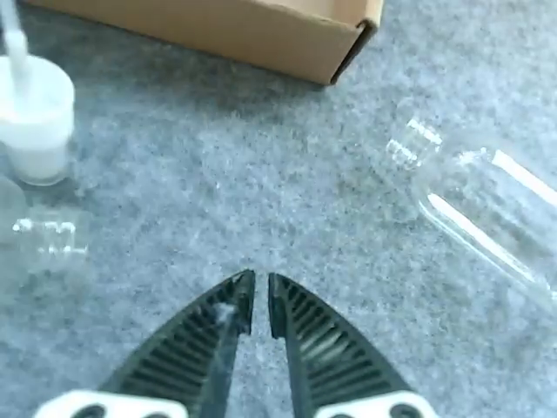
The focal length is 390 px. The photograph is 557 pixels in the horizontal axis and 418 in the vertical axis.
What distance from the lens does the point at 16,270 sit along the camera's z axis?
12.4cm

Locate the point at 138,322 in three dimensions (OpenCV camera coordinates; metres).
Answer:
(-0.049, 0.037, 0.129)

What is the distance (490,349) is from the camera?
15.8 cm

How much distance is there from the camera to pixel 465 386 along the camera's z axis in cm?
15.2

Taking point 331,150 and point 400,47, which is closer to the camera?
point 331,150

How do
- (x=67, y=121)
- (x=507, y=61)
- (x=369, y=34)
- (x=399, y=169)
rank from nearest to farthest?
(x=67, y=121) → (x=369, y=34) → (x=399, y=169) → (x=507, y=61)

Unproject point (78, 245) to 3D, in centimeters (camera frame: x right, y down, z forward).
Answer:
(-6.9, 1.2, 13.0)

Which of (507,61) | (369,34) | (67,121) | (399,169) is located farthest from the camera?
(507,61)

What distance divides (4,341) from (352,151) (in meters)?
0.137

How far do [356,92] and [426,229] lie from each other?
0.065 metres

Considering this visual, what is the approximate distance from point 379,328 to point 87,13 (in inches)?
6.39

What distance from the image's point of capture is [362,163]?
0.533ft

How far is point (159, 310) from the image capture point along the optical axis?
0.131m

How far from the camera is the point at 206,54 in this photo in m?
0.158

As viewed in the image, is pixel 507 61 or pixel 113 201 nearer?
pixel 113 201

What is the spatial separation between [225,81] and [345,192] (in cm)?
6.5

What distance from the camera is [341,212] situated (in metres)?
0.156

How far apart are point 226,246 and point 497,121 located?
13.8 cm

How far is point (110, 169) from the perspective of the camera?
0.453ft

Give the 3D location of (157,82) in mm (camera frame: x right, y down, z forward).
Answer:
(-50, -48, 150)

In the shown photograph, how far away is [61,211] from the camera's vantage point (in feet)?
0.430

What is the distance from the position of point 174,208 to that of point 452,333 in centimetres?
11.8

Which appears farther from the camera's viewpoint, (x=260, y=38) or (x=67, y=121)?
(x=260, y=38)
